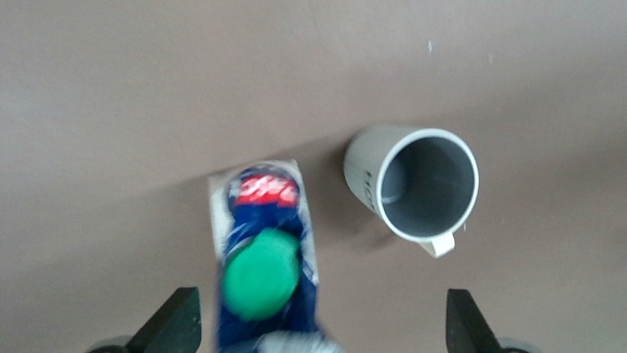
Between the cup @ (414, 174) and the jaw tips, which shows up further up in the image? the cup @ (414, 174)
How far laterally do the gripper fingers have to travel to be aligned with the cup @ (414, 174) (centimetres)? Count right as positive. 7.1
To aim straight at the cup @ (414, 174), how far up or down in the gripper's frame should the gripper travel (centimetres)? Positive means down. -2.3
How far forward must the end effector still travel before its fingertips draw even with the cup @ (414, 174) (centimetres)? 23.6
